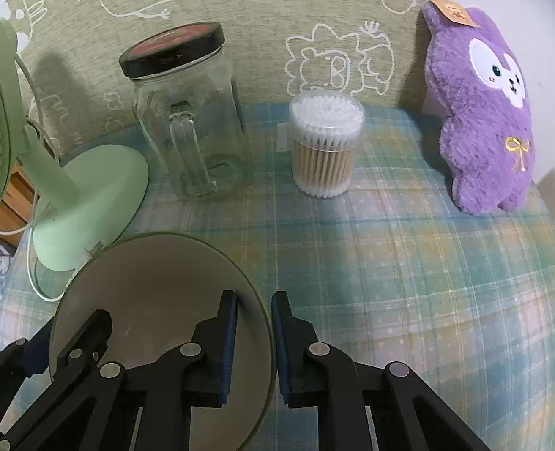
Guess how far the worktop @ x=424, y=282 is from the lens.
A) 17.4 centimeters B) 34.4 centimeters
A)
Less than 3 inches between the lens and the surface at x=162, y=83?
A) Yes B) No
B)
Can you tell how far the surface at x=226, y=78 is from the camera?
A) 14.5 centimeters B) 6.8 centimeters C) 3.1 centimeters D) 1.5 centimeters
A)
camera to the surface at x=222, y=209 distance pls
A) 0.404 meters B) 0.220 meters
B)
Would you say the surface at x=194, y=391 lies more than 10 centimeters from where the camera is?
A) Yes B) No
B)
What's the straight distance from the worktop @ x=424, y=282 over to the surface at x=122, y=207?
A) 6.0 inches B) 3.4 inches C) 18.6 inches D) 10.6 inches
D)
